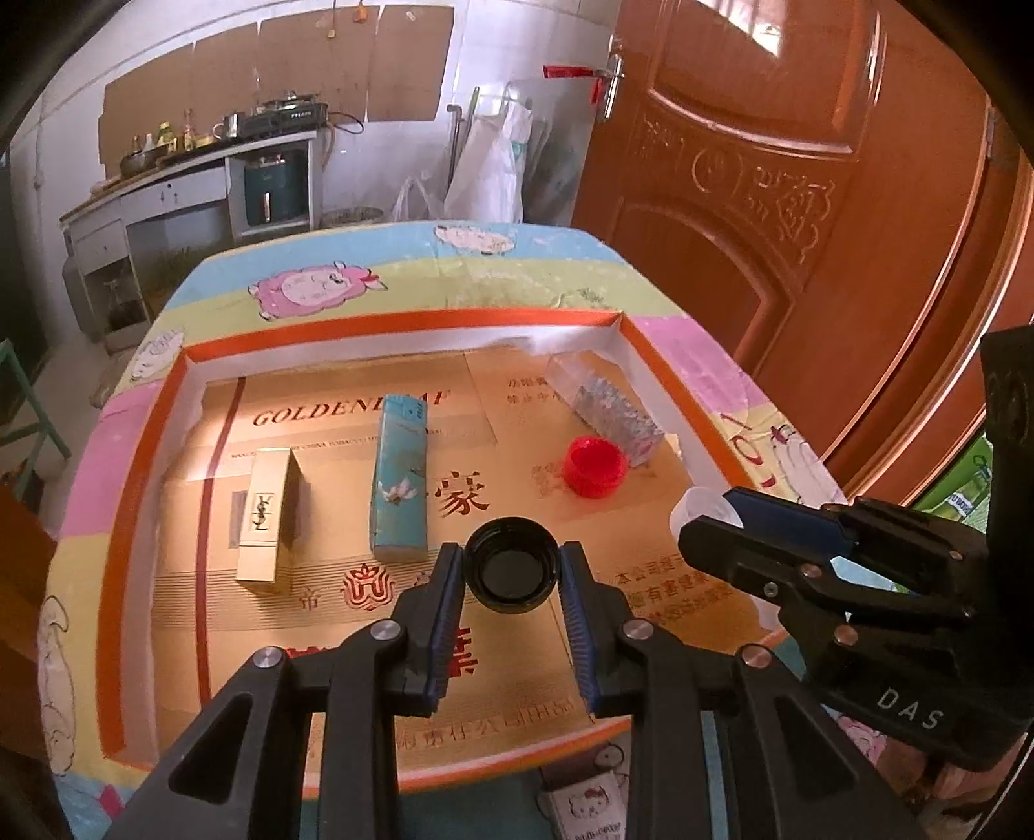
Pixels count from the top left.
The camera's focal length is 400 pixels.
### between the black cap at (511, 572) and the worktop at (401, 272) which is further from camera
The worktop.

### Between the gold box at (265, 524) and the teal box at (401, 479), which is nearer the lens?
That's the gold box.

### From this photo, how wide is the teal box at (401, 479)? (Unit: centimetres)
Around 2.2 centimetres across.

